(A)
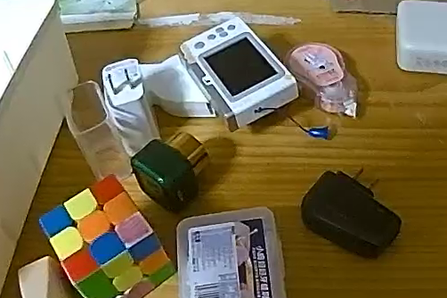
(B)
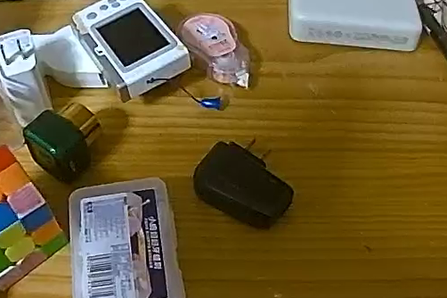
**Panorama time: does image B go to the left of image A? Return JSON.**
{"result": "no"}

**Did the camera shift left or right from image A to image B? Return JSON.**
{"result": "right"}

